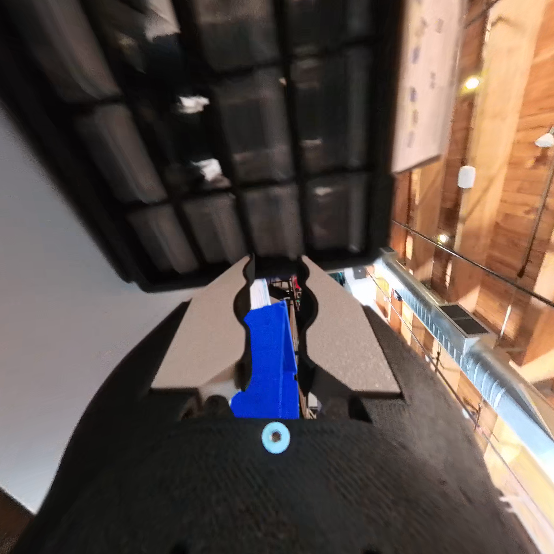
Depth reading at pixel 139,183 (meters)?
About 0.158 meters.
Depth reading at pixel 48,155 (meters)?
About 0.146 meters.
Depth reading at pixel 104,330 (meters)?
About 0.172 meters.
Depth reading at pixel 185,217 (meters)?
About 0.174 meters.
